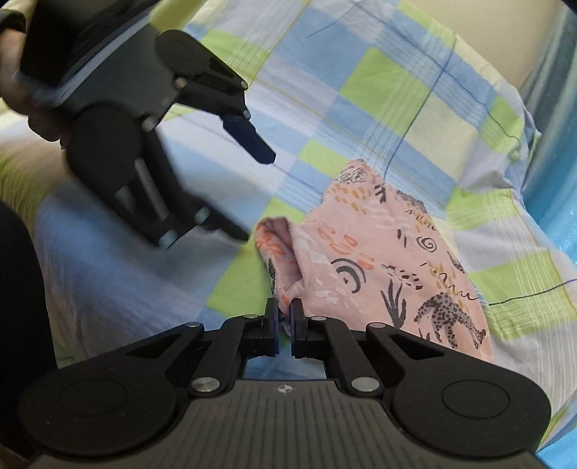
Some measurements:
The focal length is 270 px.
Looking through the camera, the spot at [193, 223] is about 6.0 inches away.
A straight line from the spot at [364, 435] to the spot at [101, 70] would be 7.1 inches long.
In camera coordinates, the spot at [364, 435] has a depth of 1.6 inches.
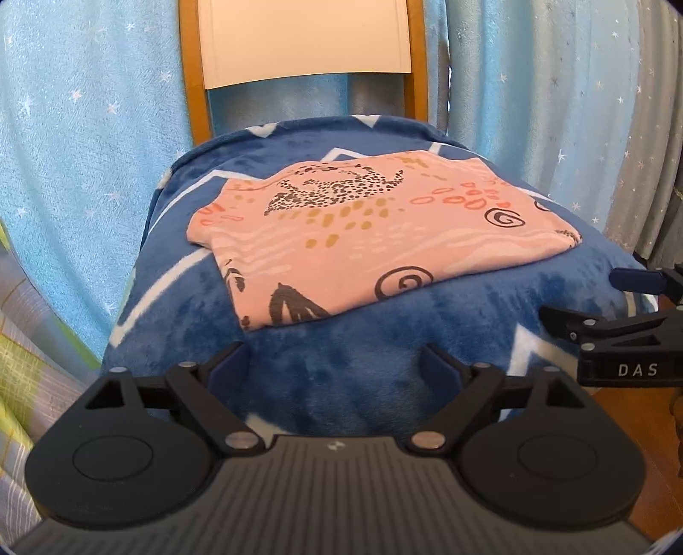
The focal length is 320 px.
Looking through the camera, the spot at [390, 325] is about 5.9 inches away.
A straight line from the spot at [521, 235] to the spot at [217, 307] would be 7.9 inches long.
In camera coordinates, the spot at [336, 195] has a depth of 9.5 inches.
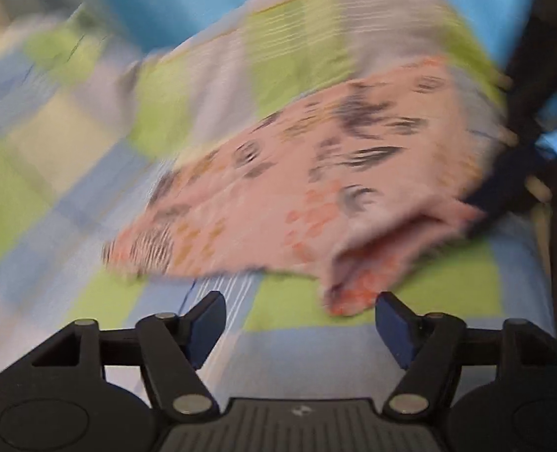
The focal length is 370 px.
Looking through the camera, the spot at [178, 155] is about 23.3 inches away.
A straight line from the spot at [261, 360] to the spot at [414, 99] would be 11.2 inches long.
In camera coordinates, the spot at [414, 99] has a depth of 13.0 inches.
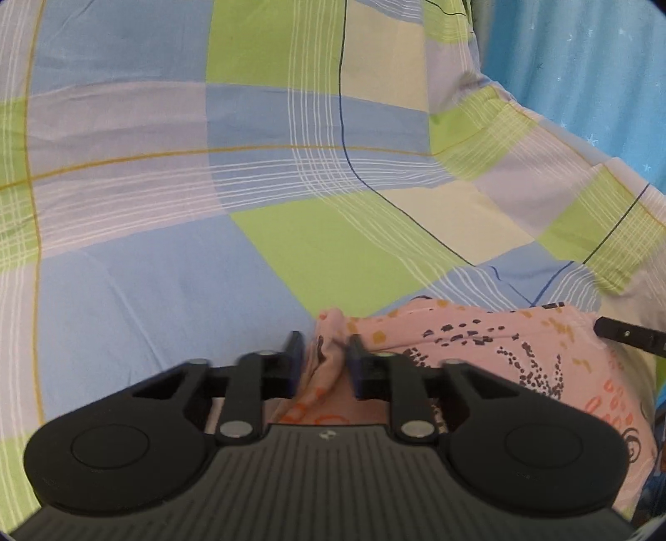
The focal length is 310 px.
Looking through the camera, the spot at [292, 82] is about 12.3 inches away.
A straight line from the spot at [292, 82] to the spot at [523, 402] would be 14.3 inches long.
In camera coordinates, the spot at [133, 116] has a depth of 8.4 inches.
